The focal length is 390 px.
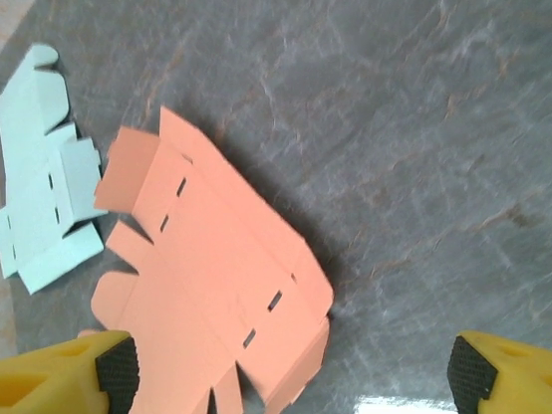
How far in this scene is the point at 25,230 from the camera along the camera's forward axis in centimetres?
53.8

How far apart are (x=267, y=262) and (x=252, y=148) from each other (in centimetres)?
9.2

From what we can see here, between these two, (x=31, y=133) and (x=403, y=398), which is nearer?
(x=403, y=398)

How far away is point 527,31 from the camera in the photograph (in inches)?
7.64

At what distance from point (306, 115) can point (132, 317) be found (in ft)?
0.977

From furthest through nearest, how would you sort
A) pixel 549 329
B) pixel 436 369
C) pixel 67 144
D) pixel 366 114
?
pixel 67 144
pixel 366 114
pixel 436 369
pixel 549 329

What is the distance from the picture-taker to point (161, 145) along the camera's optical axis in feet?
1.281

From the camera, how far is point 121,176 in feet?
1.291

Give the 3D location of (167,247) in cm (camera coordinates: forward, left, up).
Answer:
(38.8, 10.6, -4.0)

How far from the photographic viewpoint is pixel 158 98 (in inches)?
15.53

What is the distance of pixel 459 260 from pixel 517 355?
0.155 m

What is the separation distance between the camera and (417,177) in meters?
0.232

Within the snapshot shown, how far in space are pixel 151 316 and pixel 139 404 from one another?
101mm

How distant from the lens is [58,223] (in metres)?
0.480

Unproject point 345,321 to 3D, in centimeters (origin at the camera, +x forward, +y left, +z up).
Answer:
(26.5, -4.7, -7.8)

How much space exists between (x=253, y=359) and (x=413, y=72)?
24.6cm

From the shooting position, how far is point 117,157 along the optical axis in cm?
37.9

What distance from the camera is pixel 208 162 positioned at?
344 millimetres

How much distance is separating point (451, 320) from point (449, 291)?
0.056 feet

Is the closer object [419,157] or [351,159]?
[419,157]

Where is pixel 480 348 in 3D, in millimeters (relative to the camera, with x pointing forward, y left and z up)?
(78, -42, -29)

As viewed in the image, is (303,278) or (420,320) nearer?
(420,320)

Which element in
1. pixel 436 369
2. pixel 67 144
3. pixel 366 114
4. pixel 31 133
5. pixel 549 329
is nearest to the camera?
pixel 549 329
